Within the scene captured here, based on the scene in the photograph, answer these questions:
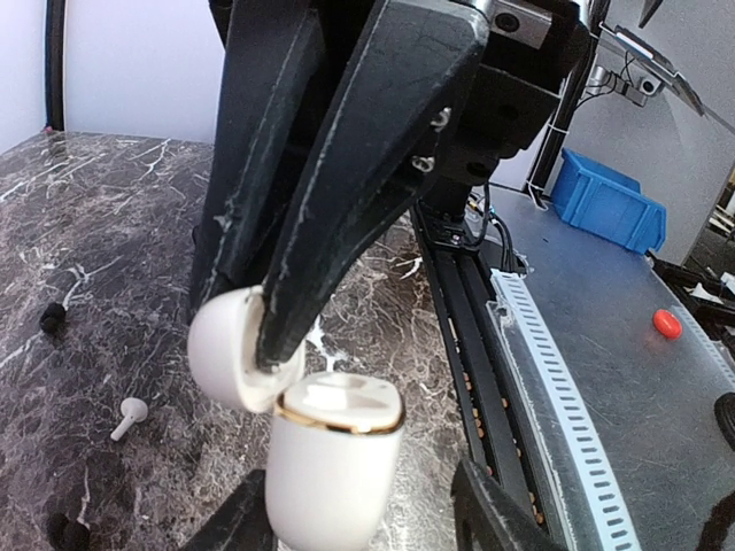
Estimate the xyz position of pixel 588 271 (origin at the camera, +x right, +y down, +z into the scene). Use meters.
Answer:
(0.346, -0.009, 0.522)

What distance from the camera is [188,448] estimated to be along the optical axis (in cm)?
20.8

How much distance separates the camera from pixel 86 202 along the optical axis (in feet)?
1.294

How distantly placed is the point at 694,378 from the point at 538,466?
316 millimetres

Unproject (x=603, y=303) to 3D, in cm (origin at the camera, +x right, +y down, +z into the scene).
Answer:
(32.6, 3.5, 45.4)

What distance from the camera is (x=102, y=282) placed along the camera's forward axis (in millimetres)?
300

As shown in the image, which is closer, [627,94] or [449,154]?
[449,154]

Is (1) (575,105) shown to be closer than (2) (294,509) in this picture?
No

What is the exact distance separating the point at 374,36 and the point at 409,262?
0.374 metres

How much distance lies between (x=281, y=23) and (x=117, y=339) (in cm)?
27.2

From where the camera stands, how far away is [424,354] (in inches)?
12.66

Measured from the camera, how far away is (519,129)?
99 millimetres

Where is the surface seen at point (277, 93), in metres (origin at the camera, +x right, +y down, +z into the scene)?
(-0.015, -0.035, 0.069)

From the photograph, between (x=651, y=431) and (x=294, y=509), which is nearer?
(x=294, y=509)

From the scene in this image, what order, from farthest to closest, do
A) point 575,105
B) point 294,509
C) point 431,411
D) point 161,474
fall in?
point 575,105 > point 431,411 > point 161,474 > point 294,509

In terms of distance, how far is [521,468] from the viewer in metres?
0.243

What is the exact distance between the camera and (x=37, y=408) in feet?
0.626

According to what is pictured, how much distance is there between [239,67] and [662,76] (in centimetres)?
84.5

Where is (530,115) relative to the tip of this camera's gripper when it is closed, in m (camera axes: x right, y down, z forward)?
(0.043, -0.097, 0.000)

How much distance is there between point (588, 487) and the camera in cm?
23.0

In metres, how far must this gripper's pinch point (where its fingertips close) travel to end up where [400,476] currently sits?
0.152

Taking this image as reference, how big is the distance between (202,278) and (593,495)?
301 mm

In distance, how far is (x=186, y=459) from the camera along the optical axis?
201 mm

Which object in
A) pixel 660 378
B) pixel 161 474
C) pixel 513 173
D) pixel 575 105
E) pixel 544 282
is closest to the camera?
pixel 161 474

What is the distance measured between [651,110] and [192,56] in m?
1.112

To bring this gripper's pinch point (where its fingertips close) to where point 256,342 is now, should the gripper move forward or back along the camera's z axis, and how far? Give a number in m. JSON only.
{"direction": "back", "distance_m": 0.022}

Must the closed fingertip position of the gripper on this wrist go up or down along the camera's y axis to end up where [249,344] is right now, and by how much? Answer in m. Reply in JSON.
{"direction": "up", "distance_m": 0.042}
